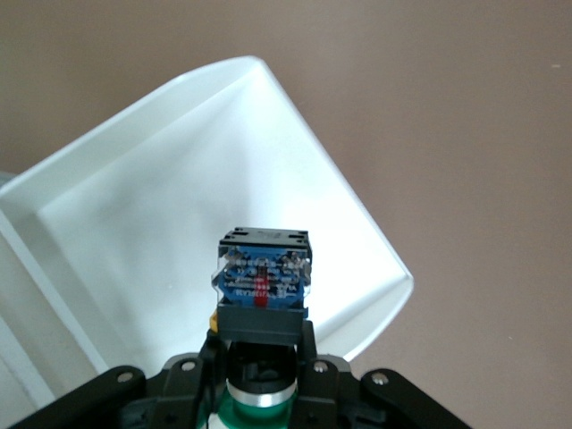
Depth reading at the point at [97, 260], in cm?
=> About 32.8 centimeters
For the log: distance between the point at [178, 371] and the point at [130, 406], in cm?
=> About 1.7 centimeters
Is there a green cap in this image?
=> Yes
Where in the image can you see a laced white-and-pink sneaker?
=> Laced white-and-pink sneaker not found
